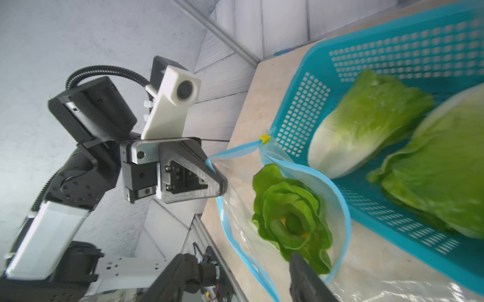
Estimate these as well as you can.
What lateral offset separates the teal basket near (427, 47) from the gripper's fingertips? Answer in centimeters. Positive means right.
25.2
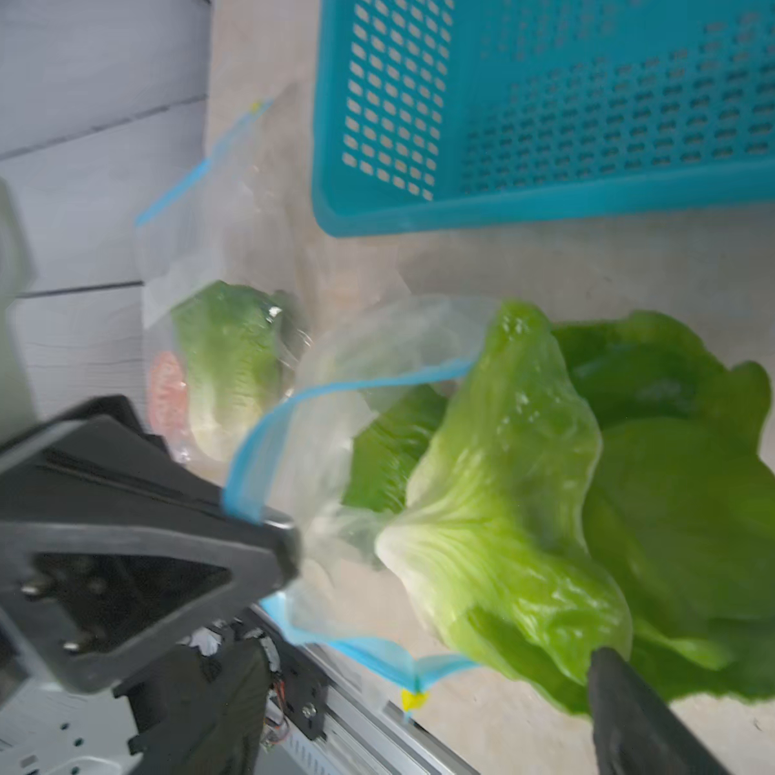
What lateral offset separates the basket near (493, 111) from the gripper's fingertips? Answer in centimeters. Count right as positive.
4.2
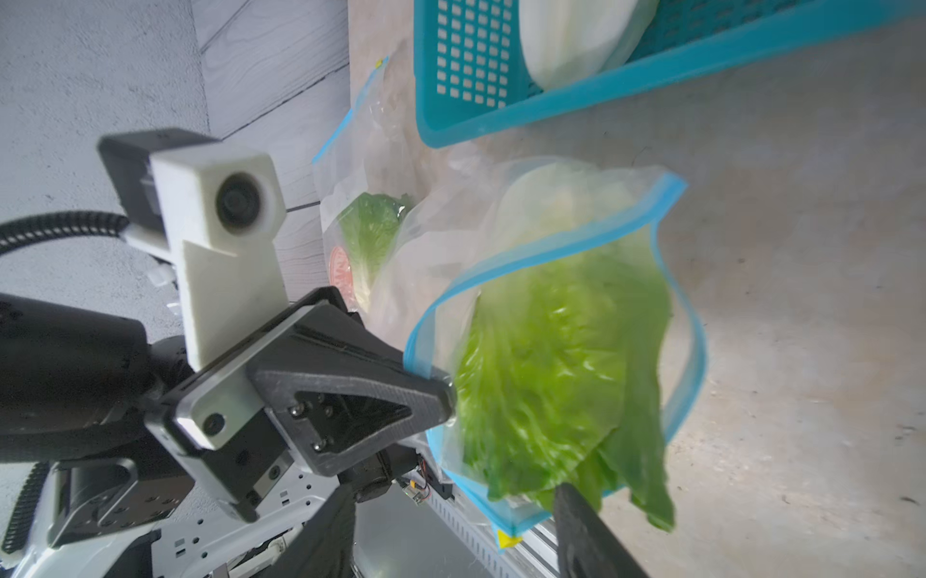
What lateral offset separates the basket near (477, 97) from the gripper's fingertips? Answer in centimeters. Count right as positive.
1.7
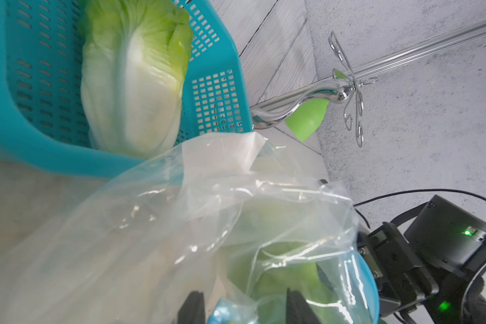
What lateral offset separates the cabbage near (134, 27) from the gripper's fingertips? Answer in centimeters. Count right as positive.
-8.8
